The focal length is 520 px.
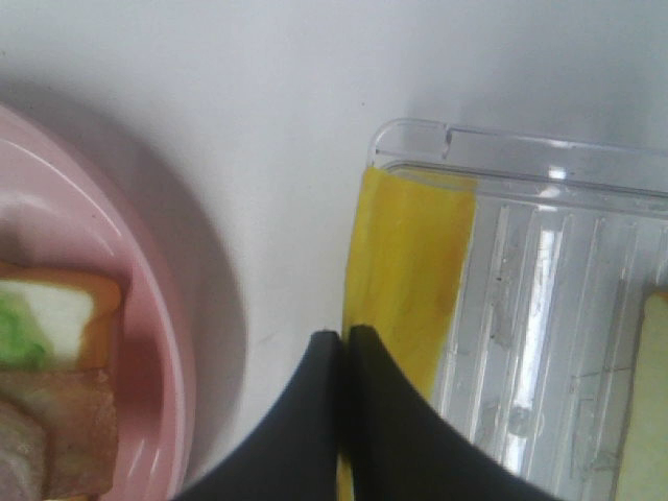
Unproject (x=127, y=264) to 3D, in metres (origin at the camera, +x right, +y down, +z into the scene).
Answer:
(-0.073, 0.012, 0.185)

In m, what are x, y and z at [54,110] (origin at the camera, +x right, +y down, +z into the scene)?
(-0.101, -0.044, 0.190)

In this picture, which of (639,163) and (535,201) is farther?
(535,201)

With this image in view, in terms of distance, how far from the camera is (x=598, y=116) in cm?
18.0

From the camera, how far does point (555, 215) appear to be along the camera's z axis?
18.4 centimetres

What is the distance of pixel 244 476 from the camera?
0.066m

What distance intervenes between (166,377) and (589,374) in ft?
0.497

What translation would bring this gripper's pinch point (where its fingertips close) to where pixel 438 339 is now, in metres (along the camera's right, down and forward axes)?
(0.037, 0.008, 0.068)

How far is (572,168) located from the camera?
144 mm

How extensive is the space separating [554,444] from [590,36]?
0.474 ft

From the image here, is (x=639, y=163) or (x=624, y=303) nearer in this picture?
(x=639, y=163)

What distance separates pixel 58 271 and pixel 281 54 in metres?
0.109

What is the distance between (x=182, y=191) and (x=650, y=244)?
0.167 metres

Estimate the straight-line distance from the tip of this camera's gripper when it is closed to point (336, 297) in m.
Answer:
0.072

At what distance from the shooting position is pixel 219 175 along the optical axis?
18.9 cm

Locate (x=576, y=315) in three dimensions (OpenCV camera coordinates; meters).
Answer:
(0.086, 0.030, 0.187)

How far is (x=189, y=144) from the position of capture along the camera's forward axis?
188mm

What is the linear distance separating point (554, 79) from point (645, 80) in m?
0.030

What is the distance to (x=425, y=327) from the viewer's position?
18.1 centimetres

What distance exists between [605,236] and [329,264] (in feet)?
0.320

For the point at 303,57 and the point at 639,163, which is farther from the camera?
the point at 303,57

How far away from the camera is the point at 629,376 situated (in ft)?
0.607

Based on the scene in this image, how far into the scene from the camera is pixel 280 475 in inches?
2.59

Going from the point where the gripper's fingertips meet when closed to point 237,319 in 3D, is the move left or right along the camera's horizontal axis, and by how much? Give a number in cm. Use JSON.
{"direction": "left", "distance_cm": 3.6}

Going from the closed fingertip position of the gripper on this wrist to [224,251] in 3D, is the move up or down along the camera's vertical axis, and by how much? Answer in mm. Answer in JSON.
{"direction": "up", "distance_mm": 24}
